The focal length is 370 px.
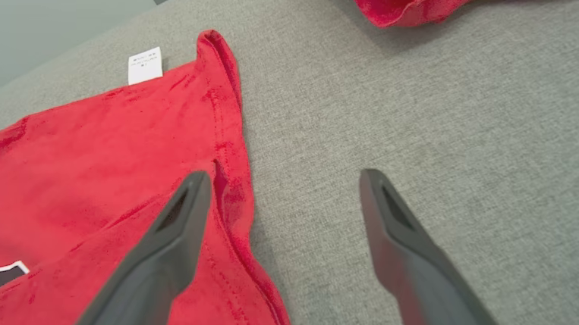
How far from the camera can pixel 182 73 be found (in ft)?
0.87

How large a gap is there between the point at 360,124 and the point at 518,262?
92 millimetres

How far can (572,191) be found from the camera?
15.1cm

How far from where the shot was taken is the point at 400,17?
19.1cm

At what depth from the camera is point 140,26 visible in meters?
0.36

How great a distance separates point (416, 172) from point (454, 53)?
0.08 metres

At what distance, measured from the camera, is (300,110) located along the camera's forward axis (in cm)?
21.5

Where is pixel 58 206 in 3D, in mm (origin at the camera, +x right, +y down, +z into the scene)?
(-141, 27, 222)

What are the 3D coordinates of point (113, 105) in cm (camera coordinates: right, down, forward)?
(-12.8, -4.2, 26.6)

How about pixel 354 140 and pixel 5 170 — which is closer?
pixel 354 140

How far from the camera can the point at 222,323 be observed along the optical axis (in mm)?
156

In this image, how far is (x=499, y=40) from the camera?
0.20 metres

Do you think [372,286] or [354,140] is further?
[354,140]

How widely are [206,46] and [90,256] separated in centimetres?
14.9

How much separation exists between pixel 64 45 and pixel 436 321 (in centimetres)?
80.0

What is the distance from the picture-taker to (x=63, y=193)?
22.4 centimetres

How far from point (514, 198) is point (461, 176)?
21mm

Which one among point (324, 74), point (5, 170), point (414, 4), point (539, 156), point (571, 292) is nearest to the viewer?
point (571, 292)

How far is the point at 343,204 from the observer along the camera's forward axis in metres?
0.18

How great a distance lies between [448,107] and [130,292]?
0.17 meters

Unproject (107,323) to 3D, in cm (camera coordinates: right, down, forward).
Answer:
(-3.1, 2.8, 6.3)

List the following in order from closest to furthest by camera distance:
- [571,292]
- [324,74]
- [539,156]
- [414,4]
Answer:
[571,292]
[539,156]
[414,4]
[324,74]

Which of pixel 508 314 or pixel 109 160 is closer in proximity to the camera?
pixel 508 314
